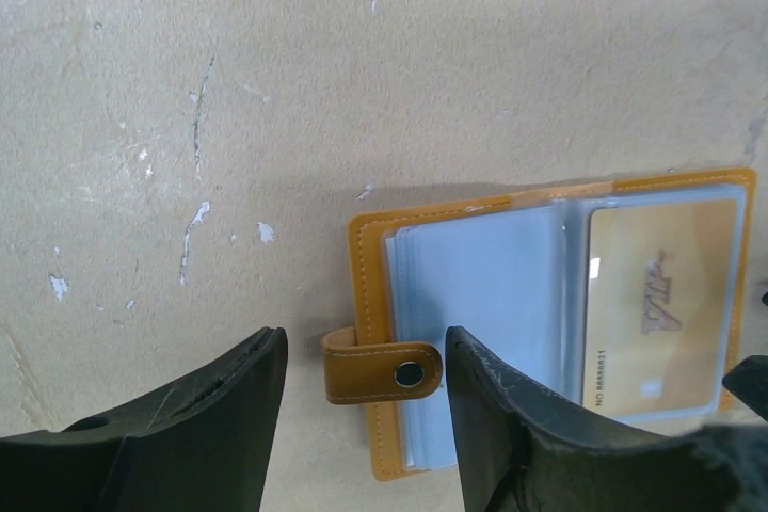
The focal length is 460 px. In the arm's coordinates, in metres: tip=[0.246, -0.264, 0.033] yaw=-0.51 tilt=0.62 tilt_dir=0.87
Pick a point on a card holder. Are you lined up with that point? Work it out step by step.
Card holder: at (527, 266)
Spot straight below the gripper: (364, 337)
Gap right in the image ≈ 0.060 m
Gap up in the image ≈ 0.019 m
Image right, in the arm's axes = (cos(yaw), sin(yaw)) = (cos(-0.51), sin(-0.51)) = (0.873, -0.488)
Image up, in the arm's axes = (-sin(yaw), cos(yaw)) = (0.488, 0.873)
Move = gap right · image right + gap up · image up = 0.060 · (0.873, -0.488) + 0.019 · (0.488, 0.873) = (0.062, -0.013) m
Target = tip + move = (0.246, -0.264) + (0.062, -0.013) = (0.308, -0.277) m
Length of the move = √(0.062² + (-0.013)²) = 0.063 m
Lined up (within 0.02 m)? 0.063 ≥ 0.02, so no
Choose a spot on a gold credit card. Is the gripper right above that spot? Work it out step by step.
Gold credit card: at (659, 301)
Spot straight below the gripper: (364, 337)
Gap right in the image ≈ 0.114 m
Gap up in the image ≈ 0.004 m
Image right, in the arm's axes = (cos(yaw), sin(yaw)) = (cos(-0.51), sin(-0.51)) = (0.873, -0.488)
Image up, in the arm's axes = (-sin(yaw), cos(yaw)) = (0.488, 0.873)
Move = gap right · image right + gap up · image up = 0.114 · (0.873, -0.488) + 0.004 · (0.488, 0.873) = (0.101, -0.052) m
Target = tip + move = (0.246, -0.264) + (0.101, -0.052) = (0.347, -0.316) m
Length of the move = √(0.101² + (-0.052)²) = 0.114 m
Lined up (within 0.02 m)? 0.114 ≥ 0.02, so no
